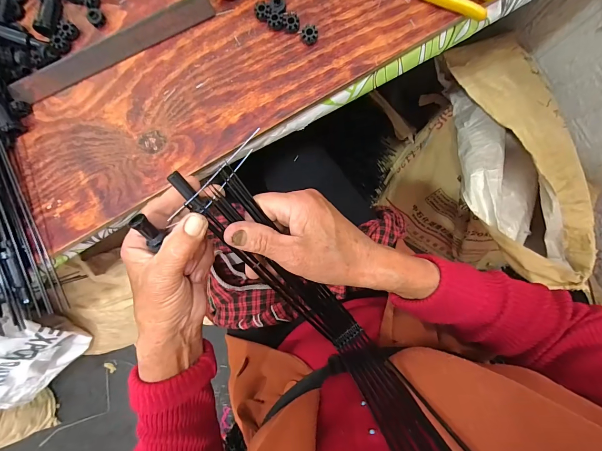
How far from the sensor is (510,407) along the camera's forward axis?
0.16 metres

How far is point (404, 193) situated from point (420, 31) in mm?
640

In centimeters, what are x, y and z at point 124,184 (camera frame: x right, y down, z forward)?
(-21.7, -5.0, 36.5)

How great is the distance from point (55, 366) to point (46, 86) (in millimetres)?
887

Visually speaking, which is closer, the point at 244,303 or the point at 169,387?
the point at 169,387

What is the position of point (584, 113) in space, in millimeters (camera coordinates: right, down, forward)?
(620, -245, 647)

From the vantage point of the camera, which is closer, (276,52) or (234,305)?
(276,52)

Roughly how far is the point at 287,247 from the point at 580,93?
79.3 centimetres

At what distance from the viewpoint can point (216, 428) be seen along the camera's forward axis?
31.2 centimetres

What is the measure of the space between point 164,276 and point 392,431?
19.5 centimetres

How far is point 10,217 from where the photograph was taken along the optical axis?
1.161ft

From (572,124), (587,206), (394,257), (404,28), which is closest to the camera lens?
(394,257)

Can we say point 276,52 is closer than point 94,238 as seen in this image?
Yes

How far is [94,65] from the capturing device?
36.1cm

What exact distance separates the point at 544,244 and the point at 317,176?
424mm

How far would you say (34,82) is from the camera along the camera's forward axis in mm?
357

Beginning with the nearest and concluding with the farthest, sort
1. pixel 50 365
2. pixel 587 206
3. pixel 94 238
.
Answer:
pixel 94 238 < pixel 587 206 < pixel 50 365

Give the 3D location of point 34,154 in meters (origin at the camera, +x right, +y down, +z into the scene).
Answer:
(-0.333, -0.089, 0.371)

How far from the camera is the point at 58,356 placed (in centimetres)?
86.7

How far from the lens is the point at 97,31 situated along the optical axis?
1.214 feet

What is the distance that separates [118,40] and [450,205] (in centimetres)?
86.2

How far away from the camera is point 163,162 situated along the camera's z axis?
0.36 metres

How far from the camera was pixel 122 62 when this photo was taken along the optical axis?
0.36m
